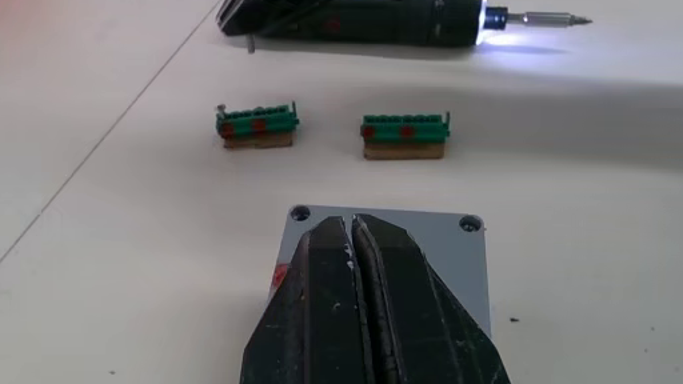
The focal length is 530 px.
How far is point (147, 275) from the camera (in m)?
0.26
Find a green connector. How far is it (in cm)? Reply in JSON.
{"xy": [391, 130], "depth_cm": 28.7}
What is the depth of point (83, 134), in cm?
34.5
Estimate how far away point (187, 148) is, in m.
0.32
